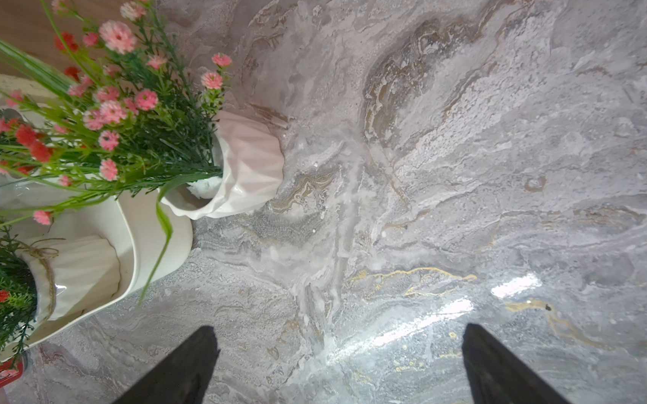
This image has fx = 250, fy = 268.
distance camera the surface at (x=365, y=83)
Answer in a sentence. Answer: From the viewpoint of this photo, the surface at (x=365, y=83) is 22.9 cm away.
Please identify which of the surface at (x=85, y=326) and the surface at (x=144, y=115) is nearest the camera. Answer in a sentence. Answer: Out of the surface at (x=85, y=326) and the surface at (x=144, y=115), closest to the camera is the surface at (x=144, y=115).
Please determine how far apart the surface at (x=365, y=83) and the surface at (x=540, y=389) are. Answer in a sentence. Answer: The direct distance between the surface at (x=365, y=83) and the surface at (x=540, y=389) works out to 22.1 cm.
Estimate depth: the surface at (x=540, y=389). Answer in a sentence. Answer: The surface at (x=540, y=389) appears at a camera distance of 6.3 cm.
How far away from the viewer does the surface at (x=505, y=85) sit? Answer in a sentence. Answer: The surface at (x=505, y=85) is at a depth of 18.9 cm.
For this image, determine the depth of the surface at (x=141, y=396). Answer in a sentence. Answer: Judging by eye, the surface at (x=141, y=396) is 6.7 cm from the camera.
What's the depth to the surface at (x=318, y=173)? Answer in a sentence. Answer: The range from the camera to the surface at (x=318, y=173) is 25.6 cm.
